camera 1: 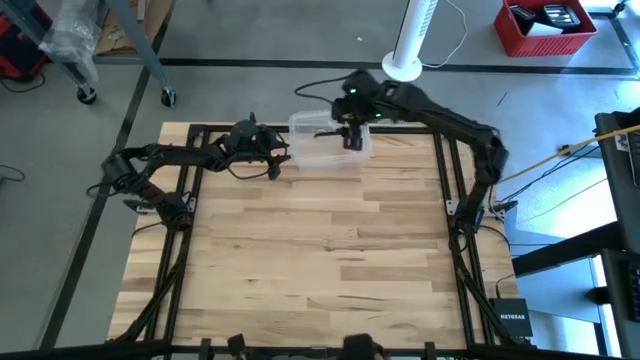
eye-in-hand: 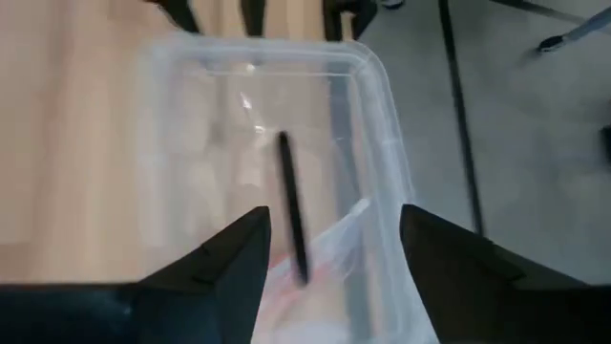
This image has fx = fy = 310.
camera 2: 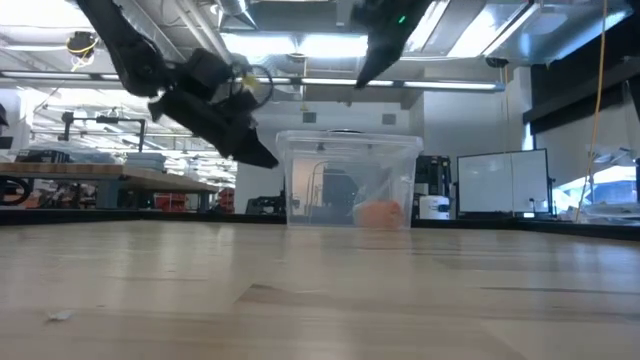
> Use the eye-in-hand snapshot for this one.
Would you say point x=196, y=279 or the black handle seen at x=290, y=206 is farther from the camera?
black handle seen at x=290, y=206
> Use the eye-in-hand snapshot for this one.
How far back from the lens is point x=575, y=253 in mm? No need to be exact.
1586
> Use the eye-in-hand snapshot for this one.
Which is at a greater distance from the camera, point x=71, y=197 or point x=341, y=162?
point x=341, y=162
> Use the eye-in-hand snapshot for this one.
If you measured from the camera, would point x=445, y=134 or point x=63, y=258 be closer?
point x=63, y=258
